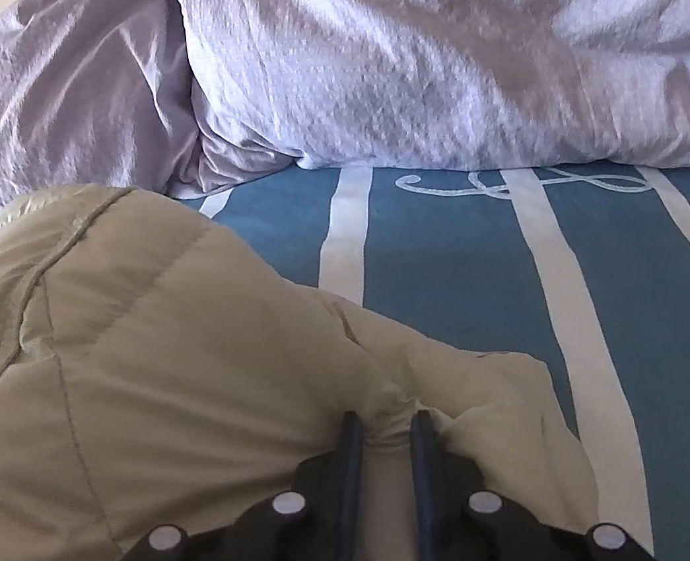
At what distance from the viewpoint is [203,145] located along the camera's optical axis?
0.350 m

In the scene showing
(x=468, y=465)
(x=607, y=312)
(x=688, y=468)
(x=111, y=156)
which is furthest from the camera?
(x=111, y=156)

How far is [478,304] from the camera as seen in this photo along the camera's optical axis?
0.210 m

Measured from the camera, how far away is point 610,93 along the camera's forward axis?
238mm

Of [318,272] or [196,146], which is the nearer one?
[318,272]

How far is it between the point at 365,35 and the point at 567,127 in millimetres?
156

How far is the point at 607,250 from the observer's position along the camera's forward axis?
0.715ft

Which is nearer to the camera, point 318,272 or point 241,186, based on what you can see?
point 318,272

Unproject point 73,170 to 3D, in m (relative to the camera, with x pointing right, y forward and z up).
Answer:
(-0.268, 0.324, 0.115)

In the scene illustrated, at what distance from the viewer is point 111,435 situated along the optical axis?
4.14 inches

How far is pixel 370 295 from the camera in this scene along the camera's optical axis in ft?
0.753

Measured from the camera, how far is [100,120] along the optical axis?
31.2cm

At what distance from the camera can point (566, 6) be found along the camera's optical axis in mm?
215

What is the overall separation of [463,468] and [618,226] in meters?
0.232

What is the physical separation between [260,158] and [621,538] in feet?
1.186

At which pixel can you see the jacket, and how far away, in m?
(94, 374), 0.112 m

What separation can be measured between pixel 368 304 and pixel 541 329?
0.312 feet

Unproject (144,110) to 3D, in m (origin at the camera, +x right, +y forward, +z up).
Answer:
(-0.187, 0.319, 0.160)
